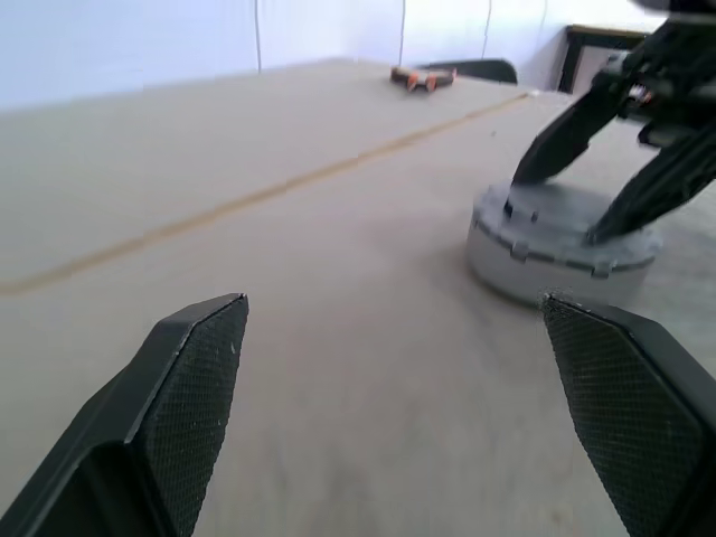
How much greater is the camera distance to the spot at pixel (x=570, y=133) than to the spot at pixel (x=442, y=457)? 0.082 m
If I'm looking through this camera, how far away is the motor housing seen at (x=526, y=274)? 0.219 m
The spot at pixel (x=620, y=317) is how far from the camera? 0.078 m
